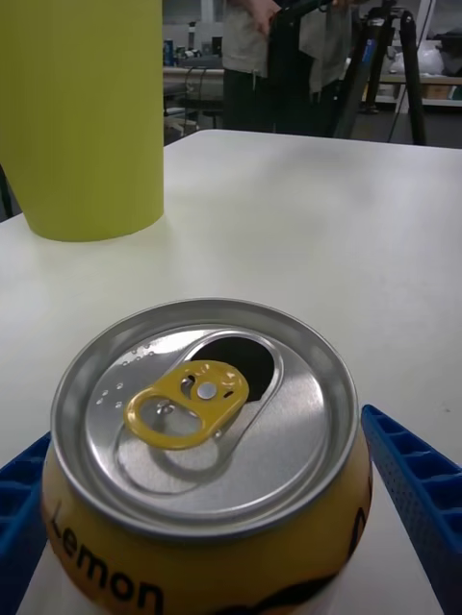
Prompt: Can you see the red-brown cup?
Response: No

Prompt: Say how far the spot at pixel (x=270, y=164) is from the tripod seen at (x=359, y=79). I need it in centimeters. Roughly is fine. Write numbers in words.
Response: Seventy-five centimetres

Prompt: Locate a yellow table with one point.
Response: Not found

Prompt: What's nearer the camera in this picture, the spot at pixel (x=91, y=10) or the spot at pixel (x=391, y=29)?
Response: The spot at pixel (x=91, y=10)

